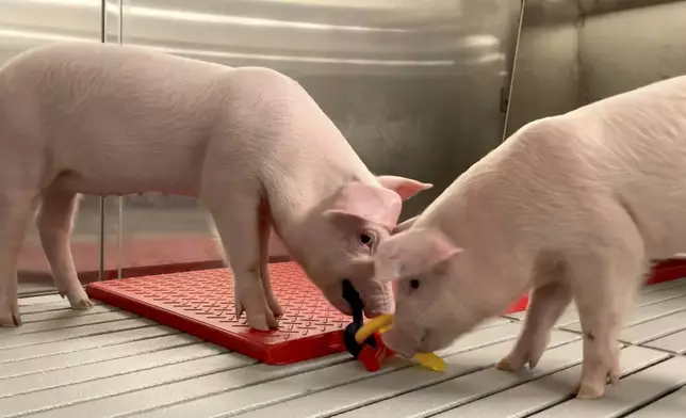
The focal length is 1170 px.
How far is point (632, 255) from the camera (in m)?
2.126
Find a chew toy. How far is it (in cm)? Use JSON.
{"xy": [372, 337], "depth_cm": 235.7}
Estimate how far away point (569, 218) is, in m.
2.115
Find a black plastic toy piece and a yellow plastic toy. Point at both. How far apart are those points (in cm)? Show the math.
Black plastic toy piece: pixel (356, 320), depth ≈ 243.9 cm
Yellow plastic toy: pixel (386, 326), depth ≈ 236.6 cm
Difference in the image plane ≈ 6.0 cm
Depth difference = 243.9 - 236.6 = 7.3 cm
Straight-line distance = √(difference in the image plane² + depth difference²) = √(6.0² + 7.3²) = 9.4 cm
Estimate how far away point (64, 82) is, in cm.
258.4
